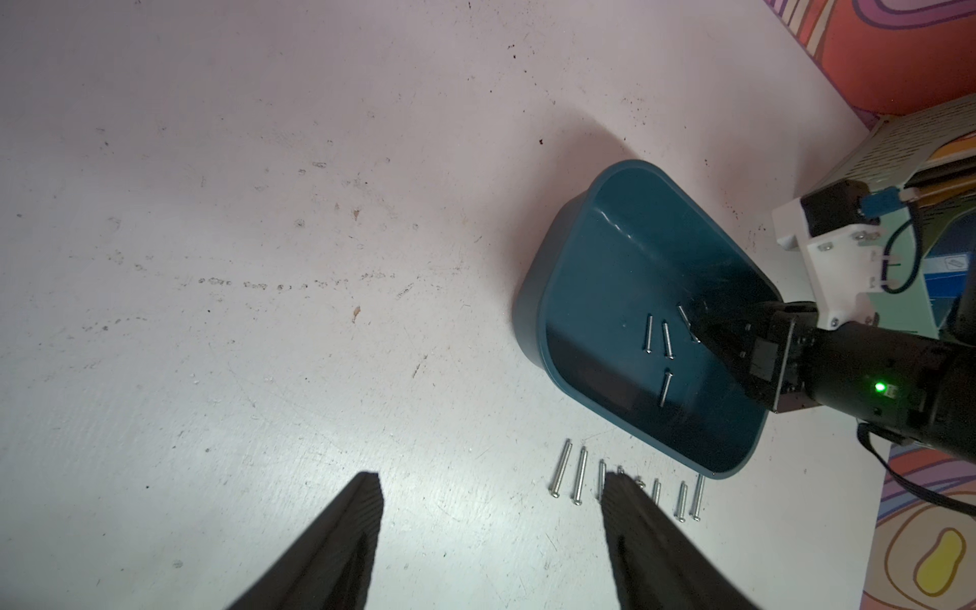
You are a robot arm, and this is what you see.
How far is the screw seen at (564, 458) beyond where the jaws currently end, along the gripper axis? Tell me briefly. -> Approximately 14.1cm.
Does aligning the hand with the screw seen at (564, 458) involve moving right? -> Yes
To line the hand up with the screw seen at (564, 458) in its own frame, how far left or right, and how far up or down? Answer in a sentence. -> Move 6.5cm right and 15.7cm down.
